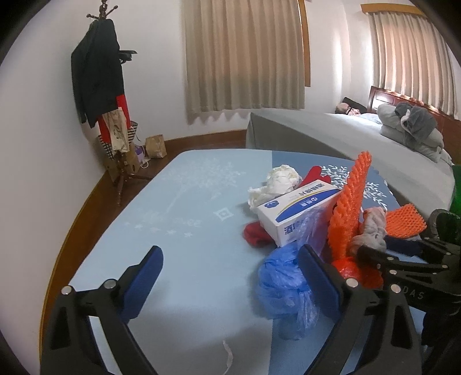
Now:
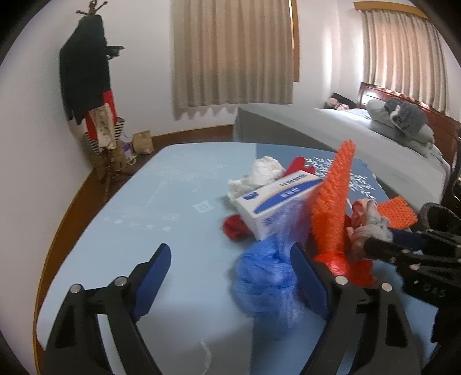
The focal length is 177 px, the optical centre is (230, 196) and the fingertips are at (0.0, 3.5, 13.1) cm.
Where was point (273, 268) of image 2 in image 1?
[294, 273]
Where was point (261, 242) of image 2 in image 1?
[282, 249]
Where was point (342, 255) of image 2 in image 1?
[355, 261]
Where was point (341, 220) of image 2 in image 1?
[355, 228]
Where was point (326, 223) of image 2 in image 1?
[341, 231]
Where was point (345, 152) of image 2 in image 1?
[362, 164]
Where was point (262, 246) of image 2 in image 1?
[283, 252]
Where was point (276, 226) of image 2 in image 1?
[296, 234]
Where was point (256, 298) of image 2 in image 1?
[277, 301]
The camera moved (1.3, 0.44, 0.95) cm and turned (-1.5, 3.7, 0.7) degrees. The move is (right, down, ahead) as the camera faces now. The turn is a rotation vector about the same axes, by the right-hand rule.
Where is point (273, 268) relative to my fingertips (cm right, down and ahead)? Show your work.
Same point in image 1: (294, 273)
Lens distortion: too large to triangulate
Estimated depth ≈ 14.5 cm
Right of the camera ≈ 3.8 cm
Down from the camera ≈ 6.3 cm
From the fingertips = (right, down, depth) - fingertips = (3.8, 6.3, 14.5) - (0.0, 3.5, 13.1) = (3.8, 2.8, 1.4) cm
Would the fingertips close on that exact spot? no
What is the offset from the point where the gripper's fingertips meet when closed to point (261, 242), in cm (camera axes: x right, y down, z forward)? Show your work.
Same point in image 1: (282, 249)
Lens distortion: small
With the camera's turn undone = (282, 249) rotated by (1.5, -3.7, -0.7) degrees = (270, 243)
Disparity in x = 270 - 261 = 9 px, too small to triangulate
Estimated depth ≈ 16.9 cm
Right of the camera = (x - centre x) · depth / focal length = (261 - 230) · 16.9 / 177 = 3.0 cm
Down from the camera = (y - centre y) · depth / focal length = (242 - 196) · 16.9 / 177 = 4.4 cm
From the fingertips = (right, down, depth) - fingertips = (3.0, 4.4, 16.9) - (0.0, 3.5, 13.1) = (3.0, 0.9, 3.8) cm
Would the fingertips close on that exact spot? no
